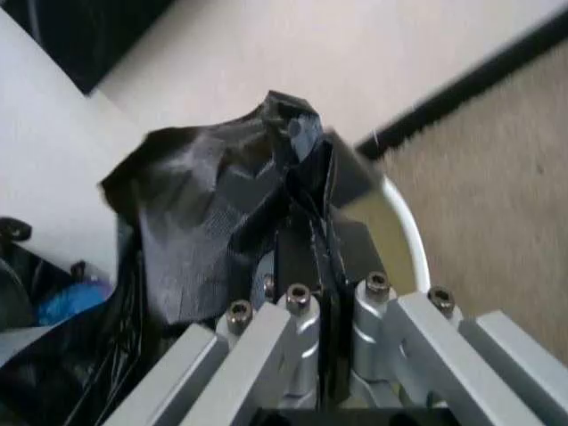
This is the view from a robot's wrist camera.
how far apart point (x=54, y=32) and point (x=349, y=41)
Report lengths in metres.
Estimated: 0.429 metres.
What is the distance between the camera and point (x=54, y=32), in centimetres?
It's 38.8 centimetres away.
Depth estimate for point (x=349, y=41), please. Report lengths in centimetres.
The camera is 47.3 centimetres from point (x=349, y=41).
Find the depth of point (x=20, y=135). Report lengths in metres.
The depth is 0.501 metres.
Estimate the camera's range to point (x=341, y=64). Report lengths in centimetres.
About 49.5 centimetres from the camera.
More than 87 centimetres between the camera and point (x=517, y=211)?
Nope
